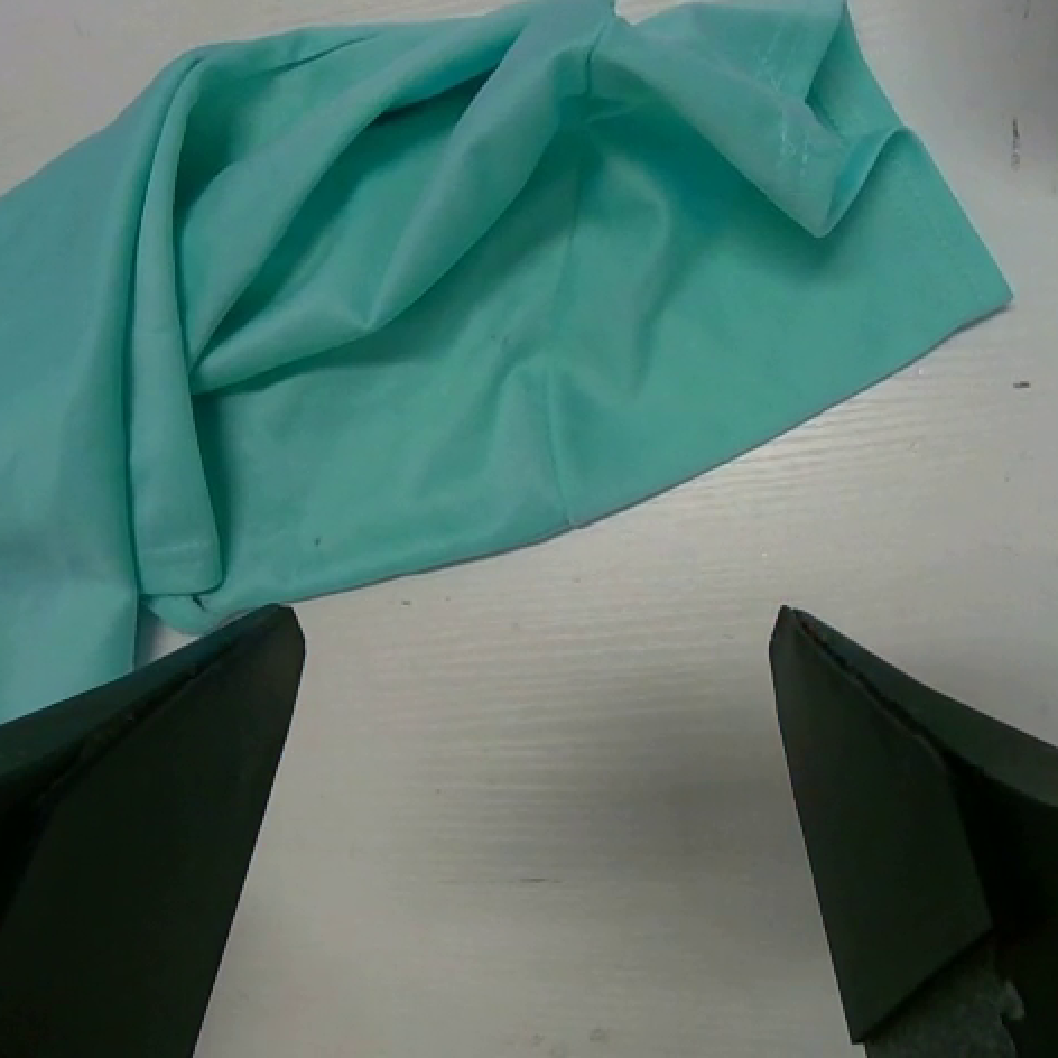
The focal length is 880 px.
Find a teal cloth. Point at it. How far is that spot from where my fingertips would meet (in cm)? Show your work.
Where the fingertips would meet: at (535, 631), depth ≈ 14.9 cm
Teal cloth: at (395, 297), depth ≈ 25.2 cm
Ahead = object depth − fingertip depth = 25.2 − 14.9 = 10.3 cm
Right of the fingertips ≈ -4.5 cm
Down from the fingertips ≈ -8.5 cm
Total distance = √(ahead² + right² + down²) = √(10.3² + (-4.5)² + (-8.5)²) = 14.1 cm
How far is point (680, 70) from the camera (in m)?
0.205
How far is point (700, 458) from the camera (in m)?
0.265
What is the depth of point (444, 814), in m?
0.283
